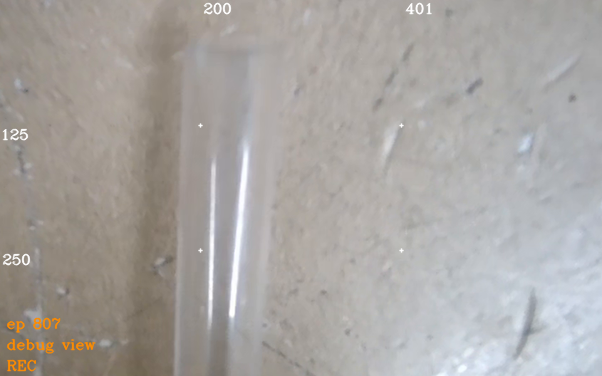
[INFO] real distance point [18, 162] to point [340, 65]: 6 cm
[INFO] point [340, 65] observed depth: 8 cm
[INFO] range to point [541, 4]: 9 cm
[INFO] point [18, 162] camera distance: 8 cm
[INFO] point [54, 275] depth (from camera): 8 cm
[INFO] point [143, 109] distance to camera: 8 cm
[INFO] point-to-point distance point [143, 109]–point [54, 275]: 3 cm
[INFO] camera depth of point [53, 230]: 8 cm
